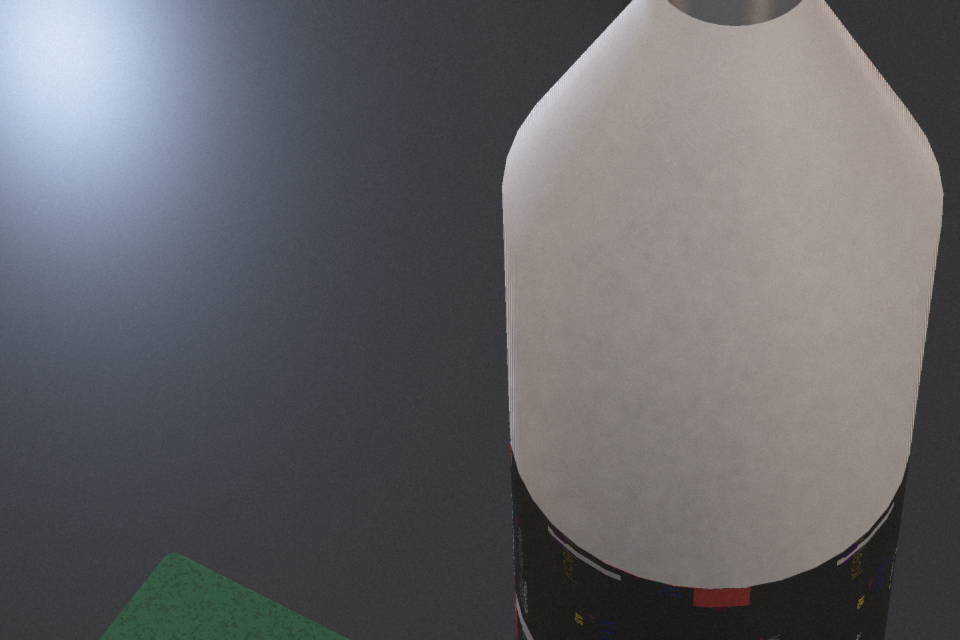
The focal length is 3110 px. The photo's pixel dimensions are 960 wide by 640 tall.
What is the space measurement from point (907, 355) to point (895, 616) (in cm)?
22.2

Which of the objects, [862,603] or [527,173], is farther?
[862,603]

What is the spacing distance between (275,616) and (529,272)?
222 mm

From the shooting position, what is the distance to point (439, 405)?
0.880 metres

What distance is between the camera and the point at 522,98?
0.953m

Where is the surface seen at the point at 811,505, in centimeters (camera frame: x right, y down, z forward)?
(6.8, 3.8, 63.8)

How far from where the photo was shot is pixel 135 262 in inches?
36.07

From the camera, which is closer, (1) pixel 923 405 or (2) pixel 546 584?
(2) pixel 546 584

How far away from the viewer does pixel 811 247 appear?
58.7cm

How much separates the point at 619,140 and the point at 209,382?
1.061 ft

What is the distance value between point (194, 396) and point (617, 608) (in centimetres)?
24.5

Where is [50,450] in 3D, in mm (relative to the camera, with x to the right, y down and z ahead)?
(-121, 37, 874)

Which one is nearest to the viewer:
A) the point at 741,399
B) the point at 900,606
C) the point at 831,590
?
the point at 741,399

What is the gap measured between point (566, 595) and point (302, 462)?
20.1cm

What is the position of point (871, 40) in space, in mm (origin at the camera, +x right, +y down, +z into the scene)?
(121, -87, 964)

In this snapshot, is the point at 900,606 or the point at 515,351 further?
the point at 900,606

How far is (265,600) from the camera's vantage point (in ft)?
2.647

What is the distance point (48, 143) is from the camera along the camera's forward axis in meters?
0.947

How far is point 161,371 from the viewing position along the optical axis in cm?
89.1

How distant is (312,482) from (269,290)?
2.78 inches

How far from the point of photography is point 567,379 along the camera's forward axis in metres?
0.620

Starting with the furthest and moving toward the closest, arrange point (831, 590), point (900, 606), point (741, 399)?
point (900, 606), point (831, 590), point (741, 399)

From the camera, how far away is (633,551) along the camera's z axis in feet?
2.134
